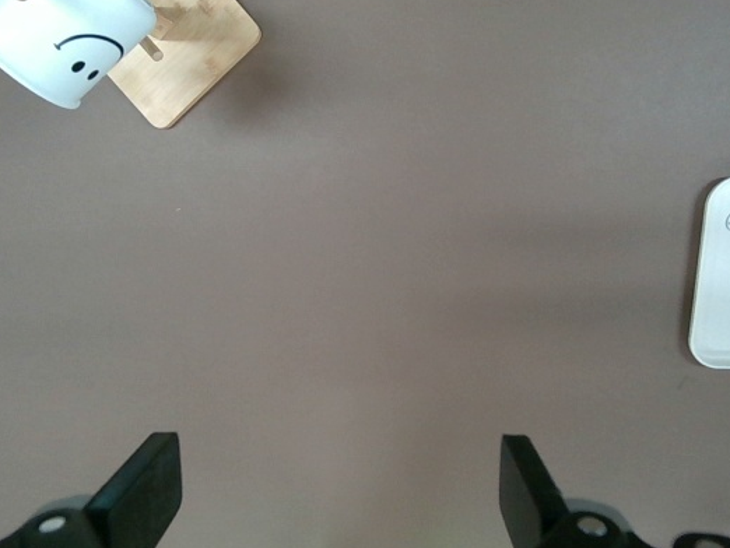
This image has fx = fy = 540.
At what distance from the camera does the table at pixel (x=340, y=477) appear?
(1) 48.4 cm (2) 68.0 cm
2
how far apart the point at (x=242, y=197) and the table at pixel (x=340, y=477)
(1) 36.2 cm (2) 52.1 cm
1
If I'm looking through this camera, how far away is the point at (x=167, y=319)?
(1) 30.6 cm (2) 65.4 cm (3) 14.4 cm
2
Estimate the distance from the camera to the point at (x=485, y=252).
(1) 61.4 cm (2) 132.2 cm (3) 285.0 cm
1
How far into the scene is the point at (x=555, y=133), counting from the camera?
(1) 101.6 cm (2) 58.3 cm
2
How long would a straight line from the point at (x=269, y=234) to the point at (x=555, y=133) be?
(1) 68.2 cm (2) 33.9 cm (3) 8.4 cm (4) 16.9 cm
2
